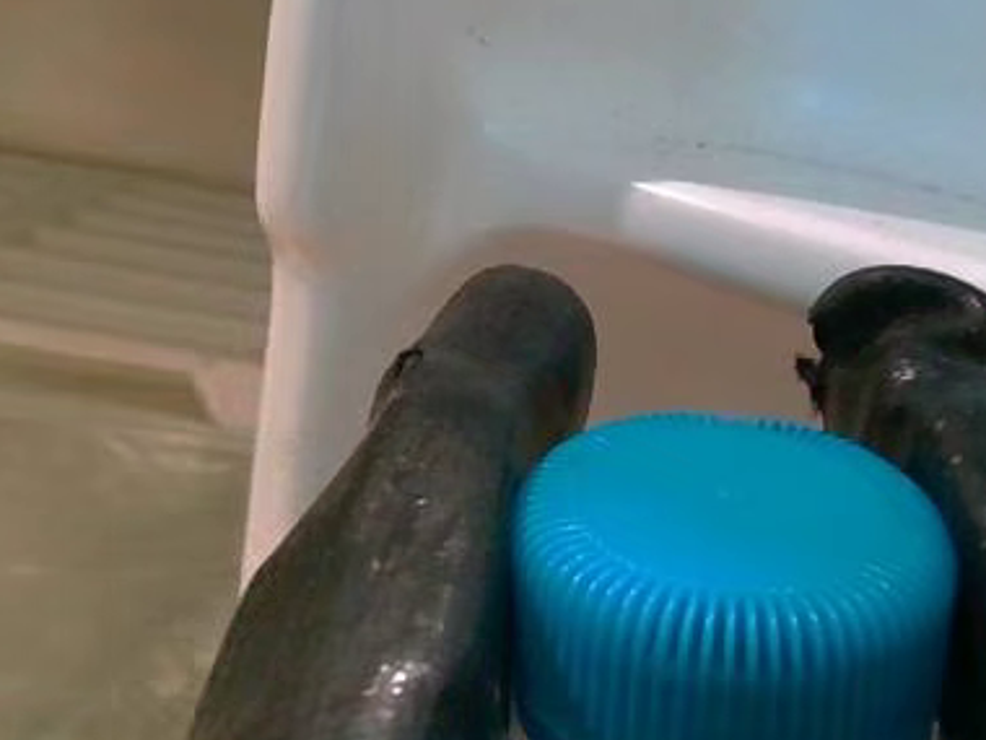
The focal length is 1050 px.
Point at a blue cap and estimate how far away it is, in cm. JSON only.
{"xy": [740, 585], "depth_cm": 6.0}
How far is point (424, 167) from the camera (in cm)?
11.6
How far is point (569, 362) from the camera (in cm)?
9.6
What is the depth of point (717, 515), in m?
0.066
